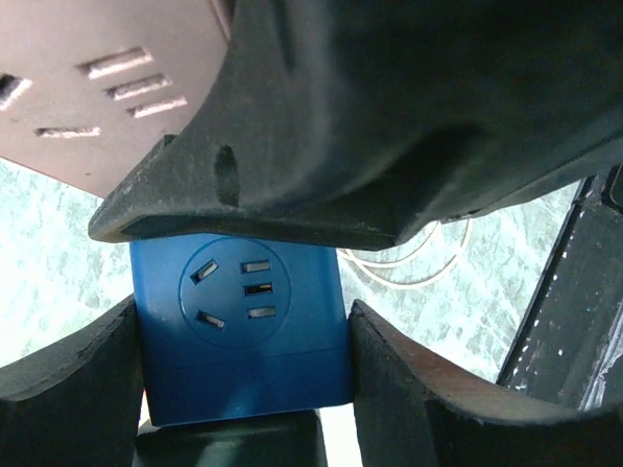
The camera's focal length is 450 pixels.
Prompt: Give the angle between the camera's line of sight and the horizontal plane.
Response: Approx. 77°.

